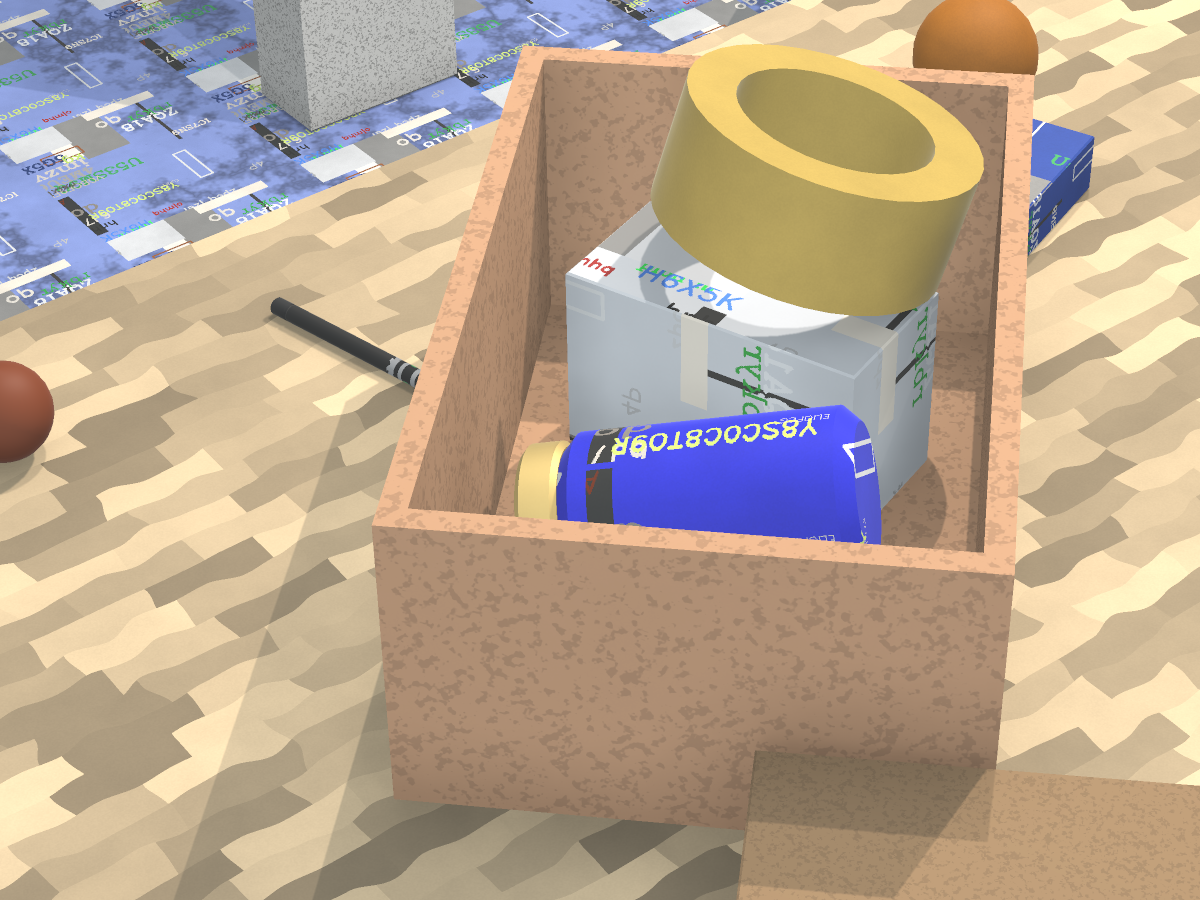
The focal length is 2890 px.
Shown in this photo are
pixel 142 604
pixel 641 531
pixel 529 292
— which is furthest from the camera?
pixel 529 292

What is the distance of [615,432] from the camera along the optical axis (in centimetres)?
99.5

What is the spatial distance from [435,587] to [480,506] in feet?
0.463

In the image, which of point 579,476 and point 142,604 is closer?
point 579,476

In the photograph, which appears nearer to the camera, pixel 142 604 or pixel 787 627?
pixel 787 627

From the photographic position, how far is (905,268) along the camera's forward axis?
1.032m

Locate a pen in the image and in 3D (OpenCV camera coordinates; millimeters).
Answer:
(345, 341), at (-104, -44, 1178)

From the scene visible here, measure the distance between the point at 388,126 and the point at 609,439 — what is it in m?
1.714

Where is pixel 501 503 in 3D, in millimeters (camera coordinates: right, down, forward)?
(-37, 20, 1099)

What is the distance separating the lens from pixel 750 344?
1045 mm

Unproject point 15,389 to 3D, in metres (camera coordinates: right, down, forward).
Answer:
(-0.224, -0.023, 1.105)

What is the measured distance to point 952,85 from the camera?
1.112 m

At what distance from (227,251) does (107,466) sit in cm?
15.2

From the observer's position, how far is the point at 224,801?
979 mm

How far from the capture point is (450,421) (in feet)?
3.210

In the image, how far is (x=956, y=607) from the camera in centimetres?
89.3

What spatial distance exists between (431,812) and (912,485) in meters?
0.245

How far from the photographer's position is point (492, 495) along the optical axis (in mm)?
1083
